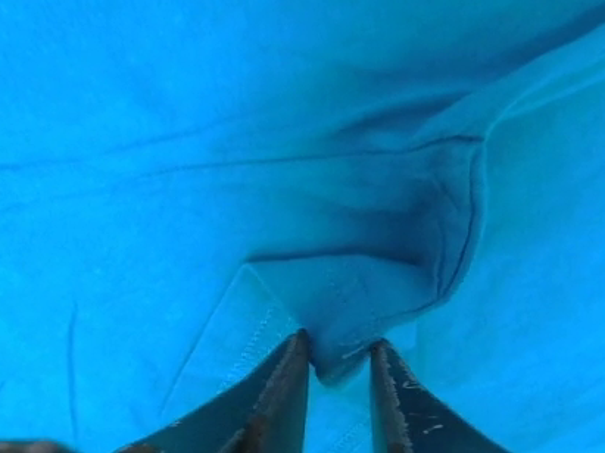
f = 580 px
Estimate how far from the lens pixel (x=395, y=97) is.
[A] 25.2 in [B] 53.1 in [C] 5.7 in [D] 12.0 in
[C]
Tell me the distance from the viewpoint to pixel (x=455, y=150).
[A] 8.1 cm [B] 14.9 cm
[B]
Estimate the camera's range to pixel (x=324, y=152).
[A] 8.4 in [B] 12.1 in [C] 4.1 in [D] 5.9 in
[D]
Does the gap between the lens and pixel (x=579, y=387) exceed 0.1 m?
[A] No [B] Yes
[B]
